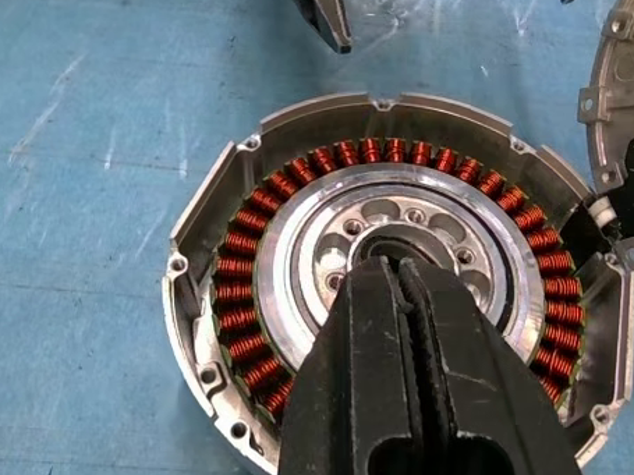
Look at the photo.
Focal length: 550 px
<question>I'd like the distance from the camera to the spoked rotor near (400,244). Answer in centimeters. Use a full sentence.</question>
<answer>The scene depth at the spoked rotor near (400,244) is 11.9 cm.</answer>
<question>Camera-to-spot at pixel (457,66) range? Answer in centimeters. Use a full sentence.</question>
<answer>The distance from the camera to the spot at pixel (457,66) is 19.0 cm.</answer>
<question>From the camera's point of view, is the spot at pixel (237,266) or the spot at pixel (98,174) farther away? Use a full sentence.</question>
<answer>Of the spot at pixel (98,174) and the spot at pixel (237,266), the one sitting further away is the spot at pixel (98,174).</answer>
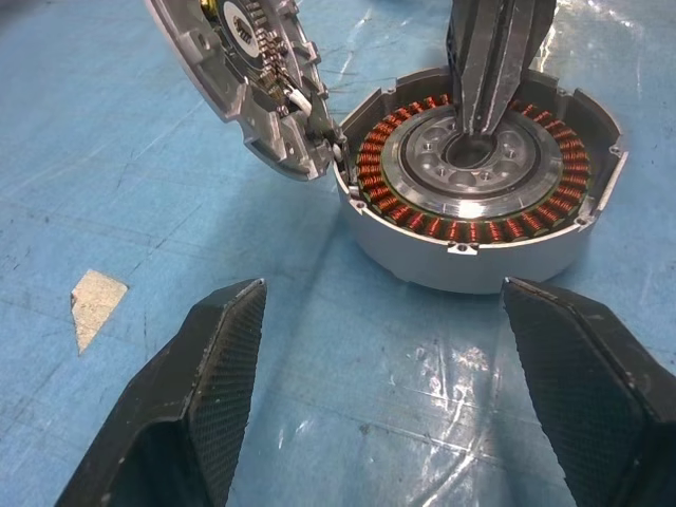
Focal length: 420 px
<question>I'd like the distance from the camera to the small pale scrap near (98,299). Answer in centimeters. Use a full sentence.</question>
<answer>The scene depth at the small pale scrap near (98,299) is 16.1 cm.</answer>
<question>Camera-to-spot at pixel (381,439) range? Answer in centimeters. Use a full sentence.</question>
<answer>The distance from the camera to the spot at pixel (381,439) is 11.7 cm.</answer>
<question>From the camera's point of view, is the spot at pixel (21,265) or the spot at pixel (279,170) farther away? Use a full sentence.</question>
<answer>Of the spot at pixel (279,170) and the spot at pixel (21,265), the one sitting further away is the spot at pixel (21,265).</answer>
